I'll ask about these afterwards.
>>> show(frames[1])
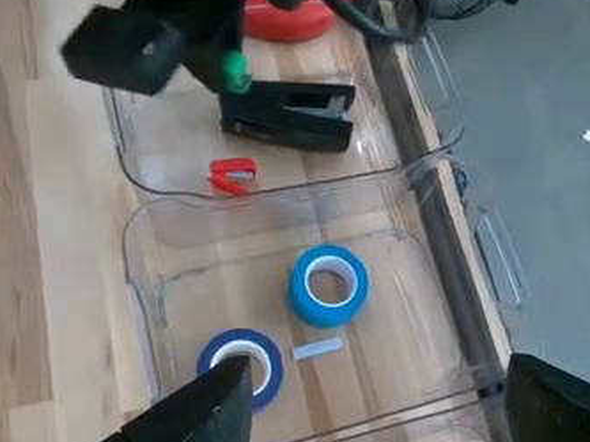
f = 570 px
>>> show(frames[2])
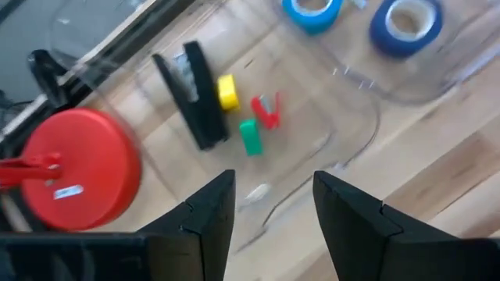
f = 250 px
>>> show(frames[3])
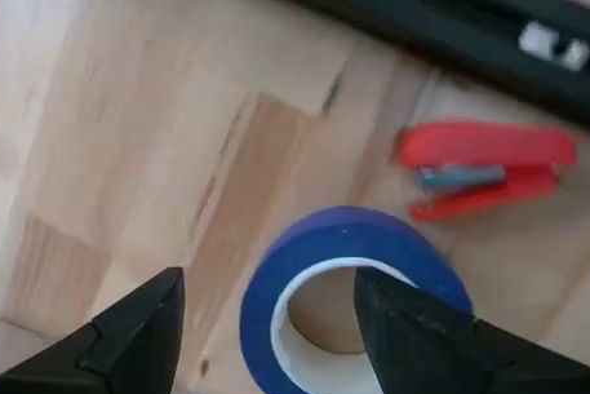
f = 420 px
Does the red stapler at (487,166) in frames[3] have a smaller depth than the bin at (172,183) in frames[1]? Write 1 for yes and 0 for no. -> 1
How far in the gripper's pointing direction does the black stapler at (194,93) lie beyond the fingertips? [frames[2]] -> 18.4 centimeters
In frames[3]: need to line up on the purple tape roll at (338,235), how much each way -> right 1.7 centimeters, up 1.0 centimeters
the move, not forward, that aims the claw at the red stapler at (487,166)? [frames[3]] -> right 5.4 centimeters, up 2.9 centimeters
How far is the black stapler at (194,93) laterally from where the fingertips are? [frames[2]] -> left 7.4 centimeters
